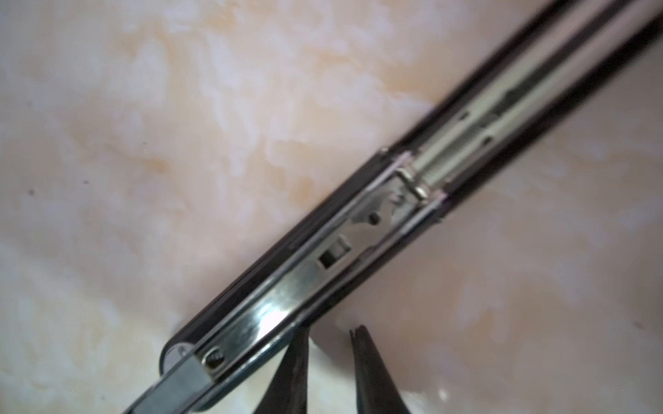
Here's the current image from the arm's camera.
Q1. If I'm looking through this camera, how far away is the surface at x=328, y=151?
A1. 9.7 cm.

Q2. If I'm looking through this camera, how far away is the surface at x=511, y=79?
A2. 7.7 cm.

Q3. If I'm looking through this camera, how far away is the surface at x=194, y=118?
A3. 11.1 cm.

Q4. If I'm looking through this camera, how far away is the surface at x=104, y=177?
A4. 12.6 cm.

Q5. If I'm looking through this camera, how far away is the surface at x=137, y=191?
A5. 12.1 cm.

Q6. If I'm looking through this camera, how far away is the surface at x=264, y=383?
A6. 11.0 cm.

